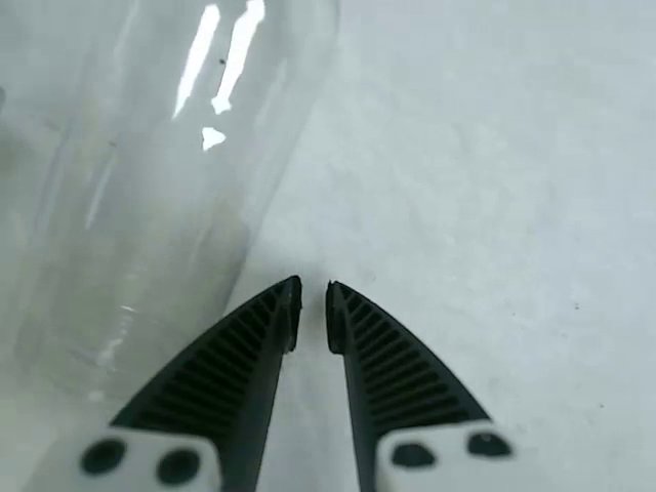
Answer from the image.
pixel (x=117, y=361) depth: 14cm
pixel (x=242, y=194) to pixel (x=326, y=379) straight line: 7cm
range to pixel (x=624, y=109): 16cm
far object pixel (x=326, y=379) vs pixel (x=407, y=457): pixel (x=326, y=379)
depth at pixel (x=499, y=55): 15cm
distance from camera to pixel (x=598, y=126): 16cm
